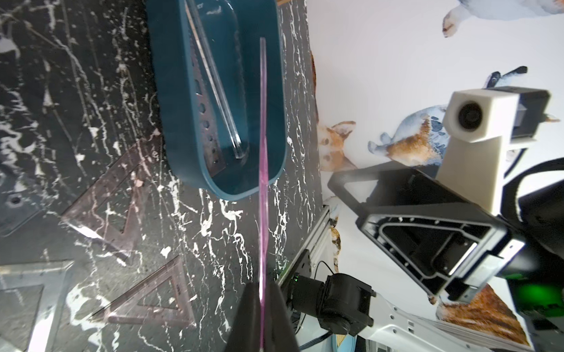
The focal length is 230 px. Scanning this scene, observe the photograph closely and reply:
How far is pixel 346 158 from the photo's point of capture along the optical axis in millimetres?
675

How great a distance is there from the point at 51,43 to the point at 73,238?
0.430 ft

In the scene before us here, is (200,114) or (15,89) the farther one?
(200,114)

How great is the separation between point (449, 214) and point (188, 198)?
24.3 centimetres

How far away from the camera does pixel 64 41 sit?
5.71 inches

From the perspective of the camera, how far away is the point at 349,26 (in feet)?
1.842

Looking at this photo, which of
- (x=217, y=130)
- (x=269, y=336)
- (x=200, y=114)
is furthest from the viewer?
(x=217, y=130)

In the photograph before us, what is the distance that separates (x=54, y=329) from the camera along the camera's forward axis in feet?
0.486

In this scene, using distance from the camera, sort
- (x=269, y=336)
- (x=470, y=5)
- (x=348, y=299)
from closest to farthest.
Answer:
(x=269, y=336)
(x=348, y=299)
(x=470, y=5)

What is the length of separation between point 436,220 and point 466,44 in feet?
1.607

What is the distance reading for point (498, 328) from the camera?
0.618 metres

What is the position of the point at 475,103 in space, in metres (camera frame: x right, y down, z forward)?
(0.154, -0.055, 0.193)

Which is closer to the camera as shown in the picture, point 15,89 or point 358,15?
point 15,89

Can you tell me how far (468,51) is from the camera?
0.495 m

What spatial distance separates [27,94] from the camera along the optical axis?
0.426ft

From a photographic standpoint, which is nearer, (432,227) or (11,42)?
(11,42)

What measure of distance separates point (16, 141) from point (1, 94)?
0.089ft

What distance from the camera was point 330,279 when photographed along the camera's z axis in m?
0.465

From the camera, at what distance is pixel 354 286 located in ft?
1.440

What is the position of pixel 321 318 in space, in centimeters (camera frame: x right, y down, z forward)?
(6.8, 24.3, 42.9)

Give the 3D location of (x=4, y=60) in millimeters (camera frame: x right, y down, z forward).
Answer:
(-169, -66, 120)

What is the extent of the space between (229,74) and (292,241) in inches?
13.60

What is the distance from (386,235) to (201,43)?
0.874 ft
